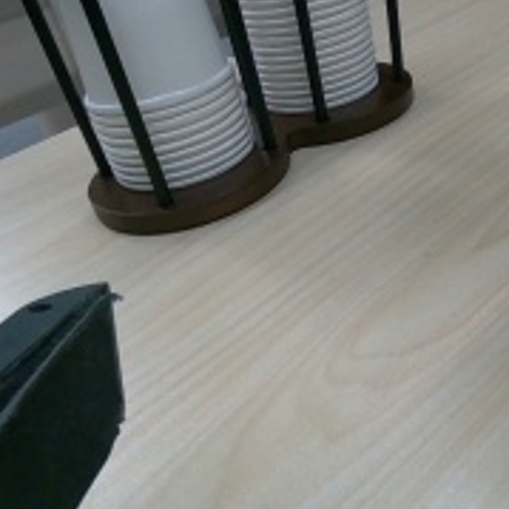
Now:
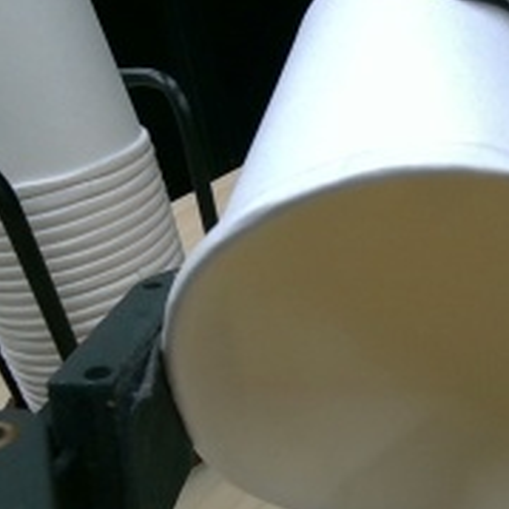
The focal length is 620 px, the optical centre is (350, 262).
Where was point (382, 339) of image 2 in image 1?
out of view
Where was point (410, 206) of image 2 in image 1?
out of view
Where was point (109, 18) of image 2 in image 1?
out of view
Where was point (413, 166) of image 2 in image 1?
out of view
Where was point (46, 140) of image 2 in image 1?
out of view
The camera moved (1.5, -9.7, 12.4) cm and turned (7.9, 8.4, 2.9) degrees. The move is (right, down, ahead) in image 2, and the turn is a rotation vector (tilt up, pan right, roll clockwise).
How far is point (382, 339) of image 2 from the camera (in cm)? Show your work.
Match in image 1: out of view, so can't triangulate
Estimated depth ≈ 6.9 cm
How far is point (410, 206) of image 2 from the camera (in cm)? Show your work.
Match in image 1: out of view, so can't triangulate
Estimated depth ≈ 5.8 cm
